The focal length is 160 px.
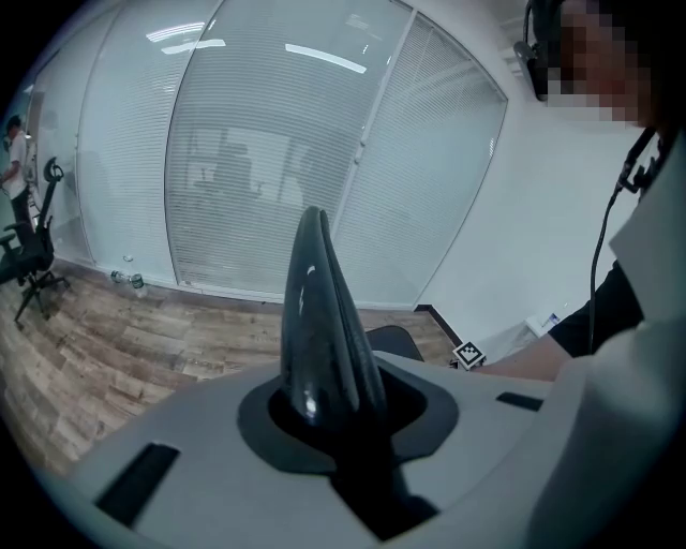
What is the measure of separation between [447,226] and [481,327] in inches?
40.06

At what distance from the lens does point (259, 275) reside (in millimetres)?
1109

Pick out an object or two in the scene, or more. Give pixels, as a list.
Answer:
- glossy black blade (321, 321)

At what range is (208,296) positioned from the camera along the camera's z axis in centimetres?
103.8

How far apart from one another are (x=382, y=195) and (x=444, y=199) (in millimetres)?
563

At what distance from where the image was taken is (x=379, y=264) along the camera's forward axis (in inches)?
51.45

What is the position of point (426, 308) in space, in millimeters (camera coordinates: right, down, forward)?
(995, 409, 1830)

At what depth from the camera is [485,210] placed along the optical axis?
3.684ft

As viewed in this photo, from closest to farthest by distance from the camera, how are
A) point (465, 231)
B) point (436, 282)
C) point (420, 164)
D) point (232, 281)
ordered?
point (420, 164) < point (232, 281) < point (465, 231) < point (436, 282)

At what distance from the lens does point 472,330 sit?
132.8 cm

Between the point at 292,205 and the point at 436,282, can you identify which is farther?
the point at 436,282

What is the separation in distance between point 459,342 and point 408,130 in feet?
6.40

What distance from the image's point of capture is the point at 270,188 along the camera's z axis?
0.82 metres

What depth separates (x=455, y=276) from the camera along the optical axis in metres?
1.48

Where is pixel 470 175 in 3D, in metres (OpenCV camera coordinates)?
(1.043, -0.827, 1.018)

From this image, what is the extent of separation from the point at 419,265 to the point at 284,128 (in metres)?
1.46

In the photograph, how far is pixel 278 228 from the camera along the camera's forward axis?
96.4 centimetres
